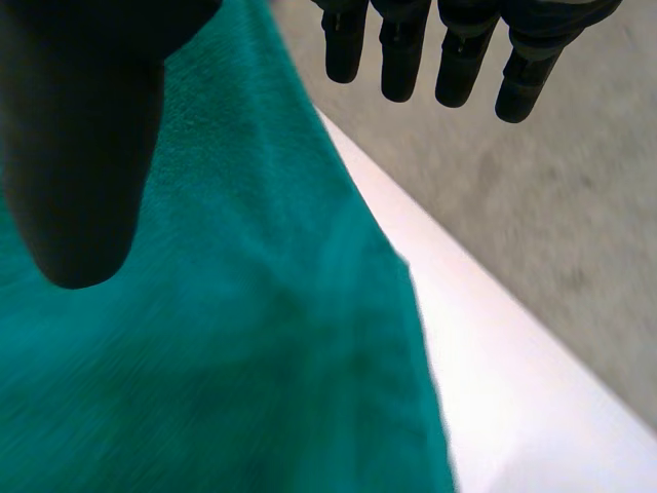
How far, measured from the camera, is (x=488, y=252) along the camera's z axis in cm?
57.2

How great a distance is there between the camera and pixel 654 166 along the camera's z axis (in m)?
0.445

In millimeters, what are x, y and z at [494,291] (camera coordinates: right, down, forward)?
(224, 63, 533)

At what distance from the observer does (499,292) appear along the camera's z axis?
1.768 feet

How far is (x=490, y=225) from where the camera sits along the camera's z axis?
0.568 metres

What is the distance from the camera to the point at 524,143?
1.754 ft

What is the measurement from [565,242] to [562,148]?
0.119 m

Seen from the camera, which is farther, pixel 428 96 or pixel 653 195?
pixel 428 96

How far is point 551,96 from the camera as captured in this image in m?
0.511

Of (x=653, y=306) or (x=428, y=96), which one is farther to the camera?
(x=428, y=96)

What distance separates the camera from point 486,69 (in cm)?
56.4

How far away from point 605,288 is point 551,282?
5.8cm

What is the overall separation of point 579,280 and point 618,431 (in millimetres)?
171

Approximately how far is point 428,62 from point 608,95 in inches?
9.87

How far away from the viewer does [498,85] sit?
55.4 cm

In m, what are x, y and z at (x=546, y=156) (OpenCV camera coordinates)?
(0.286, -0.111, 0.517)

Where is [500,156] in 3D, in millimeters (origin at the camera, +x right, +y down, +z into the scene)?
(242, -119, 555)

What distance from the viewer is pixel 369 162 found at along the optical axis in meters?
0.677

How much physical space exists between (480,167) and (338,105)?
0.296 metres

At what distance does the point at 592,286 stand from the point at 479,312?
0.487ft
